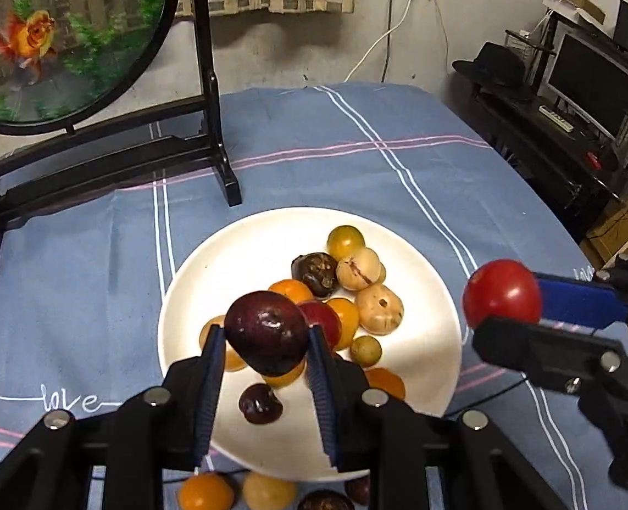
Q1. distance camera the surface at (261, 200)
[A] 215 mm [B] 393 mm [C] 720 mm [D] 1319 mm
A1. B

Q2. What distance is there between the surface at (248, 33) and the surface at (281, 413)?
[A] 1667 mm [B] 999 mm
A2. B

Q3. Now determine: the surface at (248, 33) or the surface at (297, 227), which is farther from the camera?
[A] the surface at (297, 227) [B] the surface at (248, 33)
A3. B

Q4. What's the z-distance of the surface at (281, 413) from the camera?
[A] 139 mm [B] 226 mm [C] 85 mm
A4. B

